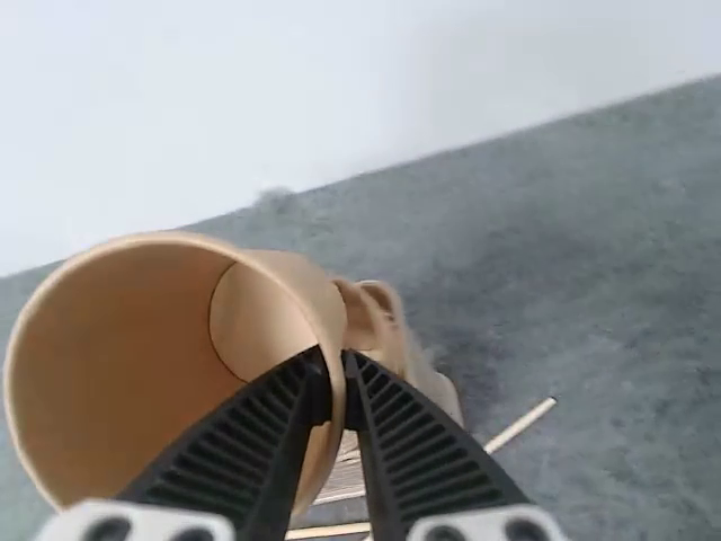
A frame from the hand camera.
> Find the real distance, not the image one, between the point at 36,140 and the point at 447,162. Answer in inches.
About 13.9 inches, straight-line.
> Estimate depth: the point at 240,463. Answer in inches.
It's about 3.4 inches away.
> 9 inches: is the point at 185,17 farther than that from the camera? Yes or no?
Yes
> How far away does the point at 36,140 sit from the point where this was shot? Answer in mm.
433 millimetres.
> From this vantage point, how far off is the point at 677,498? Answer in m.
Estimated at 0.291 metres.
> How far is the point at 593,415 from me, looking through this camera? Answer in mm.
Depth: 324 millimetres.
